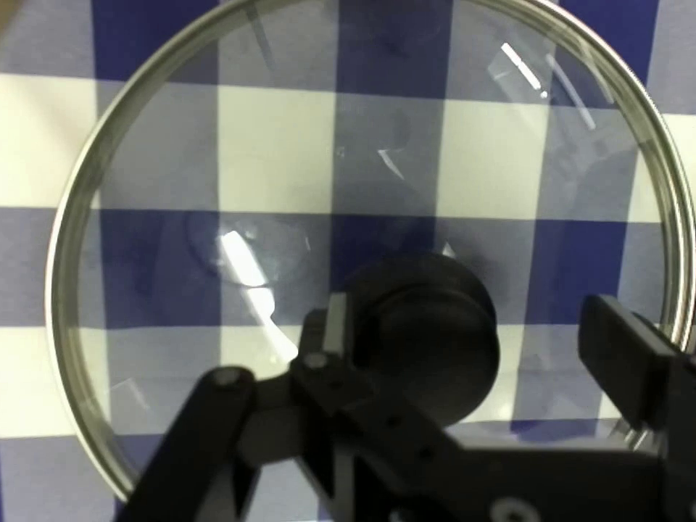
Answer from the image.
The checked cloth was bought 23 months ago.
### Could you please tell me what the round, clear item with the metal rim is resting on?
The round, clear item with the metal rim is resting on a checked cloth.

### Give me the depth of pixel (233, 409). No need to be exact.
In camera coordinates, pixel (233, 409) has a depth of 10 cm.

### How far away does pixel (140, 272) sit from the point where this was shot? No need to be exact.
From the viewpoint of this photo, pixel (140, 272) is 20 cm away.

### Of the knob seen at (437, 347) and pixel (254, 414), is the latter farther from the camera?
No

### Tell me the distance from the viewpoint to pixel (170, 401). No need to be exact.
The estimated depth of pixel (170, 401) from the camera is 21 cm.

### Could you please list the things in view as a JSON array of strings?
["glass lid", "black knob", "metal rim", "checked cloth", "robotic gripper"]

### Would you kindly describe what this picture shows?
A black robotic gripper is positioned over a clear glass lid with a metal rim and a black knob, on a blue and white checked cloth.

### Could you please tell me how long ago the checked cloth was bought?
The checked cloth was bought 23 months ago.

